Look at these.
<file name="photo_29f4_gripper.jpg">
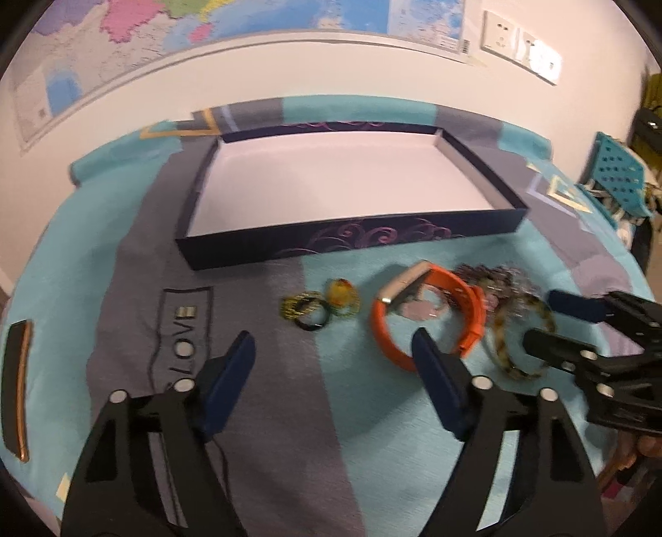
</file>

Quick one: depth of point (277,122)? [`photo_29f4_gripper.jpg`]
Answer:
Point (277,122) sits about 33.2 cm away.
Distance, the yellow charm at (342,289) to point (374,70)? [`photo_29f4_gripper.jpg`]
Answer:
I get 35.9 cm.
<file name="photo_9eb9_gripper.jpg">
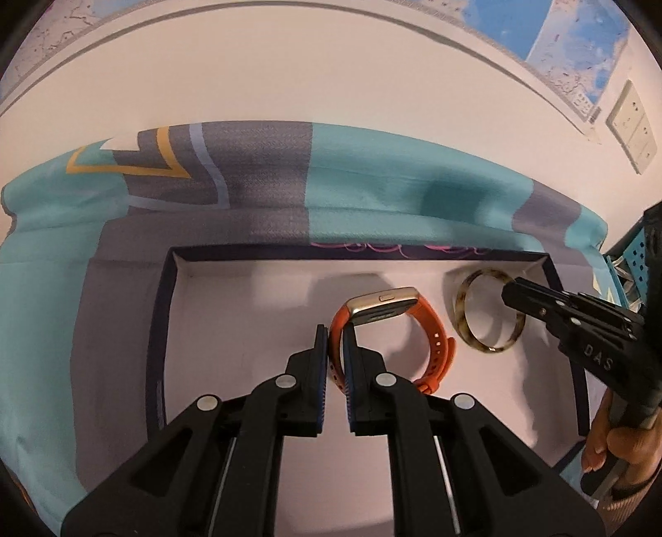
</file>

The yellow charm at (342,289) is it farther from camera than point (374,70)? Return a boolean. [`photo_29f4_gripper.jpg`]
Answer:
False
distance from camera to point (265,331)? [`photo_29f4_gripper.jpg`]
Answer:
Around 14.0 cm.
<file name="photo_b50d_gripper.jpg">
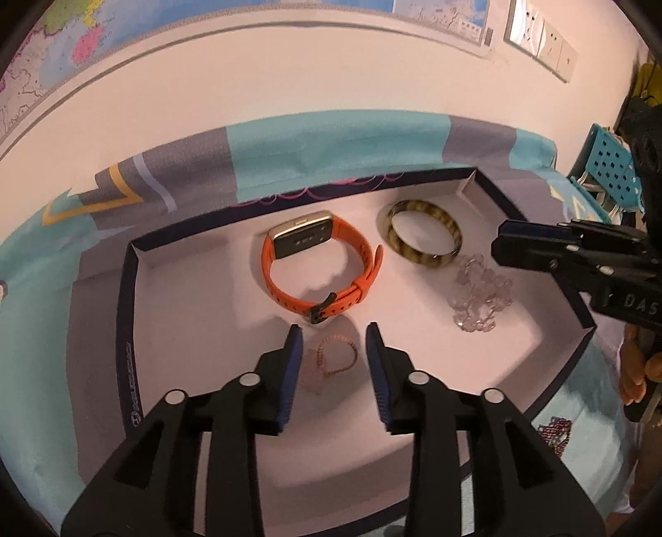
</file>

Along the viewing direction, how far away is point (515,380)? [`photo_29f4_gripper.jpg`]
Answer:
Roughly 11.8 cm from the viewpoint.
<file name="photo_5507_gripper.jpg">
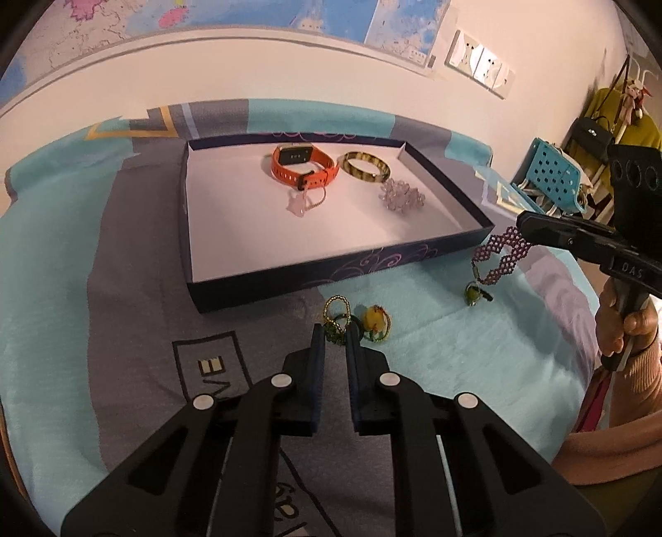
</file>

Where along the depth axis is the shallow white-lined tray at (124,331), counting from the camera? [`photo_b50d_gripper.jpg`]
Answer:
Its depth is about 10.1 cm.
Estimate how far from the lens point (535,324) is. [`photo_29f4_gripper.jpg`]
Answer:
Roughly 14.3 cm from the viewpoint.
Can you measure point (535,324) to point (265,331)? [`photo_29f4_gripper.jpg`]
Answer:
Close to 19.1 cm.
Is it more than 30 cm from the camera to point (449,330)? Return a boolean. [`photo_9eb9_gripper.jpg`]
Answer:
False
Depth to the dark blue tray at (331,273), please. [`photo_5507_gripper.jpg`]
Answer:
Approximately 16.6 cm.
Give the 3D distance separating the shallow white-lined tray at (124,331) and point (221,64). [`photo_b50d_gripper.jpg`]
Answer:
The distance is about 21.0 cm.
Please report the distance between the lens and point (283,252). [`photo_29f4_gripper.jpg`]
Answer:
The camera is 16.9 cm from point (283,252).
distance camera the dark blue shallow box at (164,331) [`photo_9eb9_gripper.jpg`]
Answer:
Somewhere near 10.3 cm.
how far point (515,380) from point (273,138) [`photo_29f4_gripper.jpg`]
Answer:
Straight line: 33.1 cm.
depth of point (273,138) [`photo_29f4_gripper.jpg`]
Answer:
Somewhere near 27.1 cm.
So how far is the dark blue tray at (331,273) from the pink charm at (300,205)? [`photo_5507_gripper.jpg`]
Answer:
8.3 cm
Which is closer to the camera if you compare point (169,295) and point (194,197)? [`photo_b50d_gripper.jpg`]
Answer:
That's point (169,295).
